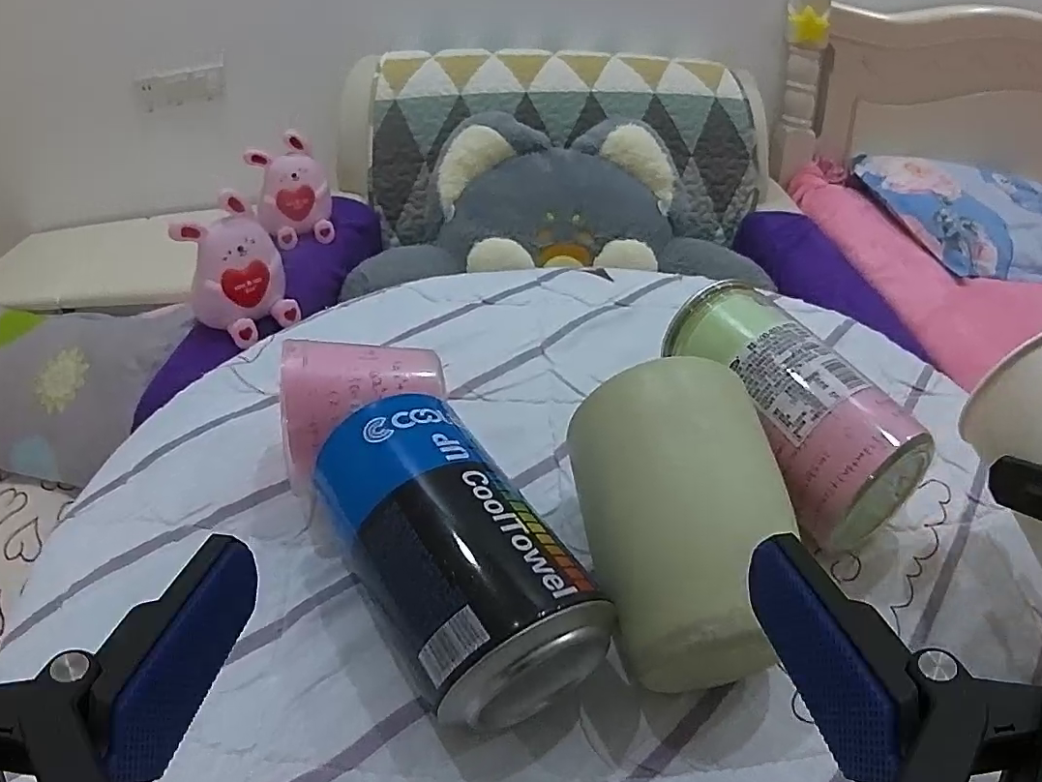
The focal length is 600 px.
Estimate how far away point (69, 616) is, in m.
0.19
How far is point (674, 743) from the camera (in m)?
0.16
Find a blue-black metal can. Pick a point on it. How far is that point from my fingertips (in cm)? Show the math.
Where the fingertips would meet: at (496, 522), depth ≈ 13.1 cm
Blue-black metal can: at (498, 618), depth ≈ 14.8 cm
Ahead = object depth - fingertip depth = 14.8 - 13.1 = 1.7 cm
Right of the fingertips ≈ 0.0 cm
Down from the fingertips ≈ 3.2 cm
Distance = √(ahead² + right² + down²) = √(1.7² + 0.0² + 3.2²) = 3.6 cm
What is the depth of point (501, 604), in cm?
15.1
